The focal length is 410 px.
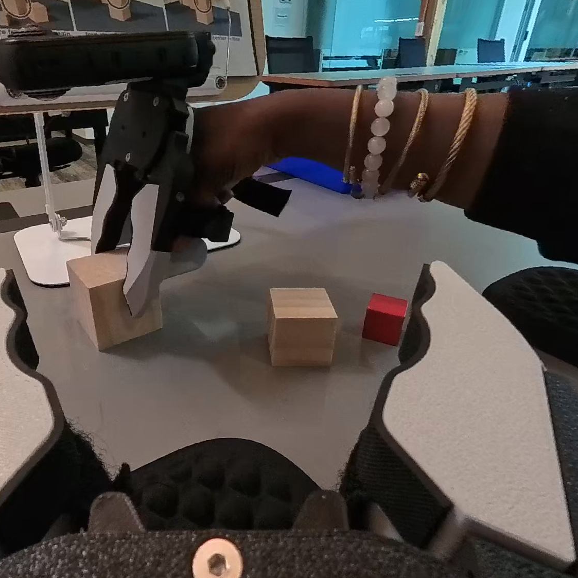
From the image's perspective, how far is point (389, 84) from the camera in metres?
0.259

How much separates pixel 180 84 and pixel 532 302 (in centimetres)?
29.7

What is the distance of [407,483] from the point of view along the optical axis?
7.0 cm

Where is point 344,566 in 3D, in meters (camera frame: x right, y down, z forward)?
(0.006, 0.033, 0.052)

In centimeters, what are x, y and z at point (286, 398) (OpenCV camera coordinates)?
(-0.5, 6.5, 25.4)

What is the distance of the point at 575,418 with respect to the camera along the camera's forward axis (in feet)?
0.269

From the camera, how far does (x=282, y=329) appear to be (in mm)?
265

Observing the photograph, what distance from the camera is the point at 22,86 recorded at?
0.604 ft

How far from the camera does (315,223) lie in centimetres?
53.0

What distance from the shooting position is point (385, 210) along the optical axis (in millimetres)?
588

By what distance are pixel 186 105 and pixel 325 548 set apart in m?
0.245

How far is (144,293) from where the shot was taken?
0.260m

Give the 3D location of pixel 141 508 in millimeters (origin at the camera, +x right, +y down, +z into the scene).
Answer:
(-62, 90, 165)

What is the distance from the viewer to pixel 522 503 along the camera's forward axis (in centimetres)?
6.7
